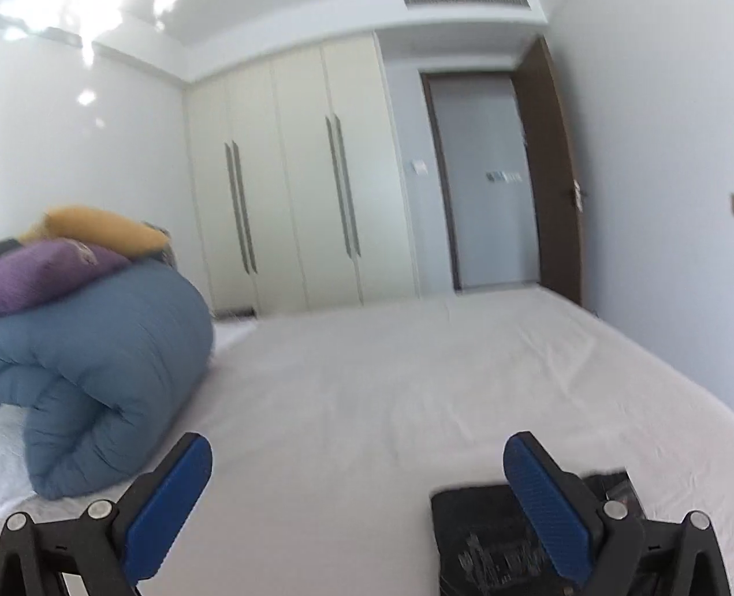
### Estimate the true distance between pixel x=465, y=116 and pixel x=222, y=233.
About 2.61 meters

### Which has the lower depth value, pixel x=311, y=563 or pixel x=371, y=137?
Pixel x=311, y=563

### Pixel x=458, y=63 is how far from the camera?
About 2.73 meters

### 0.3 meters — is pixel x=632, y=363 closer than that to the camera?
No

